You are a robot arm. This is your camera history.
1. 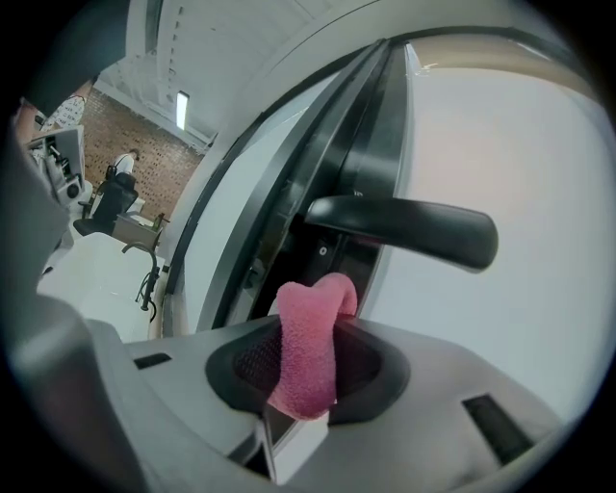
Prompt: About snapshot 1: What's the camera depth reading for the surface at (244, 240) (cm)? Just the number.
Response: 14.8

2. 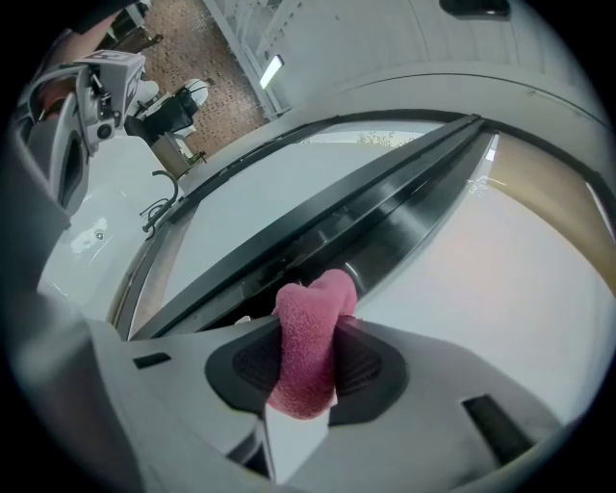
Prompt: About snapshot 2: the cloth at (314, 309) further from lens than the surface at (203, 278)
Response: no

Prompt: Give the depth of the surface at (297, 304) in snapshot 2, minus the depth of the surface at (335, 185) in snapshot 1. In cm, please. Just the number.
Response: -7.2

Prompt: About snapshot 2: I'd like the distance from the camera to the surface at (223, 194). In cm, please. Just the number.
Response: 94.8

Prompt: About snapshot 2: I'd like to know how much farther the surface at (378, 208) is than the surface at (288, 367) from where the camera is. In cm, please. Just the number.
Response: 12.1

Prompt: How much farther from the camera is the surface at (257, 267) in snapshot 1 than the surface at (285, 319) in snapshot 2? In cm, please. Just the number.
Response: 4.9

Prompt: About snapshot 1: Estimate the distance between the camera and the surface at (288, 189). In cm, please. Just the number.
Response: 15.3

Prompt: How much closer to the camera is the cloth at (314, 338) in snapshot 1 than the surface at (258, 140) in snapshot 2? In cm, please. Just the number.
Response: 175.9

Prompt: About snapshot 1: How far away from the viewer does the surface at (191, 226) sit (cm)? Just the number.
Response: 121.3

